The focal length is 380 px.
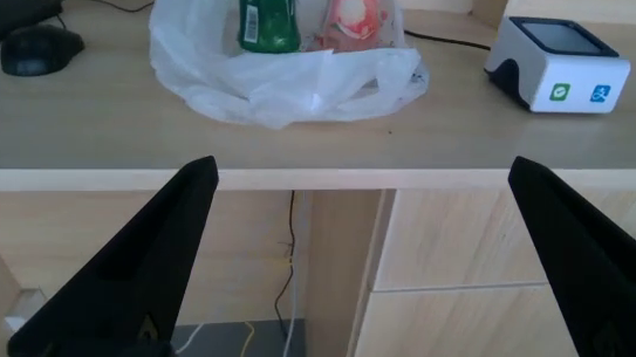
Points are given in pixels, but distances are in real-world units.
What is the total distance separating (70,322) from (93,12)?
0.58 m

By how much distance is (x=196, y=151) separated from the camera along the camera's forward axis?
0.909ft

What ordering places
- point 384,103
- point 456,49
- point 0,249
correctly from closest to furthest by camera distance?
point 384,103
point 456,49
point 0,249

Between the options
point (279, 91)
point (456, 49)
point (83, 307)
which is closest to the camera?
point (83, 307)

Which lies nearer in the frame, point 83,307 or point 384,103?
point 83,307

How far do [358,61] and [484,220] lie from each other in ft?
0.60

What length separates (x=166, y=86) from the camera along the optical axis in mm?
329

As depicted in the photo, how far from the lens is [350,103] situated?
26.1 centimetres

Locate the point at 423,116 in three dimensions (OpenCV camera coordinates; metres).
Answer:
(0.096, -0.056, 0.344)

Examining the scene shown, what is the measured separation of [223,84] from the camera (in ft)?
0.94

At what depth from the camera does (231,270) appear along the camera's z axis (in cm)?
101.5

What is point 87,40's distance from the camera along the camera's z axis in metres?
0.45

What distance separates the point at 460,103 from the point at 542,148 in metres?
0.09

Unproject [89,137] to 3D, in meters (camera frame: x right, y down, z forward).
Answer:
(-0.165, -0.030, 0.284)

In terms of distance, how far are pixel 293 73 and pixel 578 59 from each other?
0.29 meters

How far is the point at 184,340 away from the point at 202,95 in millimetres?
1015

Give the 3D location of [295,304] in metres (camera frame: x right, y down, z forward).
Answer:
(-0.063, 0.369, 1.108)

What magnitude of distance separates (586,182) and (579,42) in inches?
6.77

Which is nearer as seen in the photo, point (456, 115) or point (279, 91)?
point (279, 91)

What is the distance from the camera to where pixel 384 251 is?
1.099 ft

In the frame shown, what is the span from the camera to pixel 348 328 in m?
0.45

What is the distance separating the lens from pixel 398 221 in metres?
0.31
